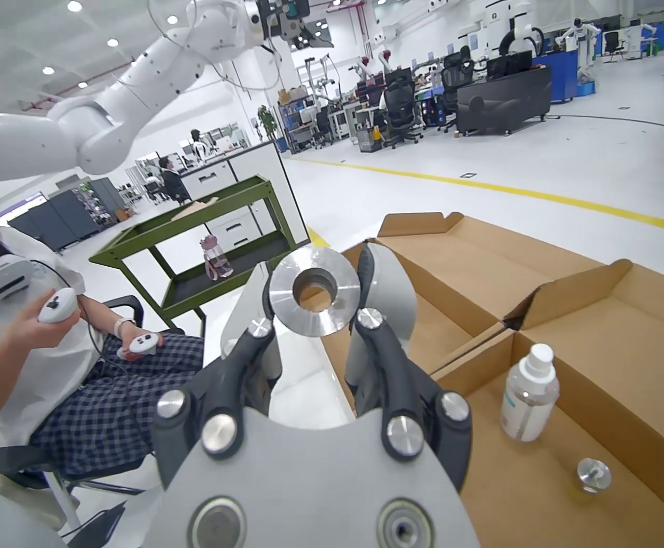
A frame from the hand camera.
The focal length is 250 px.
How far away from the viewer does pixel (335, 204) sit?
Answer: 2.79 m.
How far is pixel (478, 104) away from pixel (394, 154)?
Answer: 1.23 m.
Between pixel (394, 154) and pixel (431, 199), which is further from where the shot was taken?
Answer: Pixel (394, 154).
Is it the case that pixel (492, 374) lies farther from the camera than pixel (390, 428)? Return a boolean.
Answer: True
What's the depth of pixel (188, 240) in this frame?
Answer: 3.37 m.
Pixel (335, 204) to pixel (188, 240), how far?
Answer: 2.06 m.
Along the viewing direction, how far away is pixel (478, 104)?
Answer: 2.92 m.
